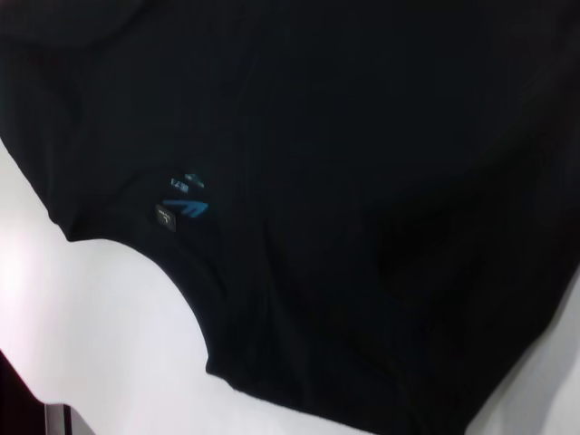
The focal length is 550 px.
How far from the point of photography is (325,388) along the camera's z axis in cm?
25.0

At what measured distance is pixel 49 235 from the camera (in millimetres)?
445

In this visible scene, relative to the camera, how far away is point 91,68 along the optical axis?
1.399 feet

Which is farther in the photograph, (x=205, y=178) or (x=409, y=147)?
(x=205, y=178)

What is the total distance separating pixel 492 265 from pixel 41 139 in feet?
1.275

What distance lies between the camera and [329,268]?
25.8 centimetres

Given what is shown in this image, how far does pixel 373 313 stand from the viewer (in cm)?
24.0

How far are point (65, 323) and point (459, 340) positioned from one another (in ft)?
1.003

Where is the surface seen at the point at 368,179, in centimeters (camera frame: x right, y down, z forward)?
(3.4, -1.8, 25.1)

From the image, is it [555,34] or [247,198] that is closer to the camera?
[555,34]

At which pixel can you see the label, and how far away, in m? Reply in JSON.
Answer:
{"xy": [185, 204], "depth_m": 0.335}

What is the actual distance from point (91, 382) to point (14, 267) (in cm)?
16.0

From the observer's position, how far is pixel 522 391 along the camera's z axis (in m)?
0.198

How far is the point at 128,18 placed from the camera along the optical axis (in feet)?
1.319

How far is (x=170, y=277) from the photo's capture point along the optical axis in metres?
0.333

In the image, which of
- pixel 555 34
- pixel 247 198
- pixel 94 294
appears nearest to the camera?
pixel 555 34

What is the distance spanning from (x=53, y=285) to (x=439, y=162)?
0.327 meters

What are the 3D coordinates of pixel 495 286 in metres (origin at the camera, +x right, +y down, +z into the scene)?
(0.076, 0.026, 0.209)
